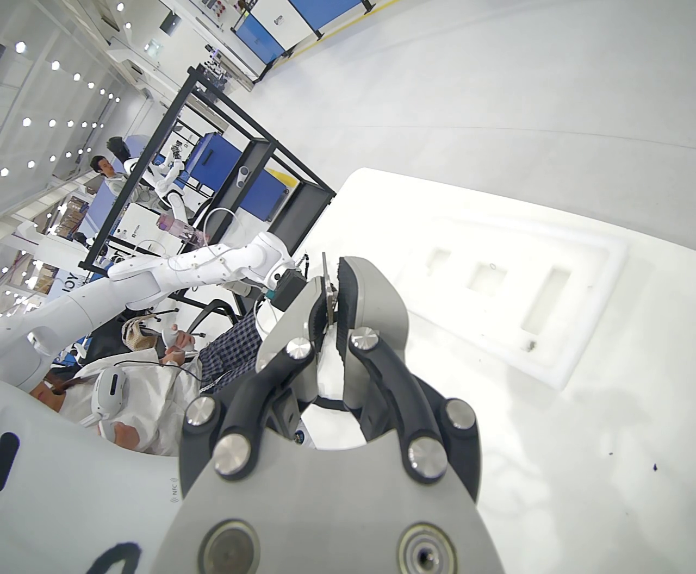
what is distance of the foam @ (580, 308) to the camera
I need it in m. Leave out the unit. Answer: 0.311
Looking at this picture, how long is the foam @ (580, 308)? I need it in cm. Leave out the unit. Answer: 31.8
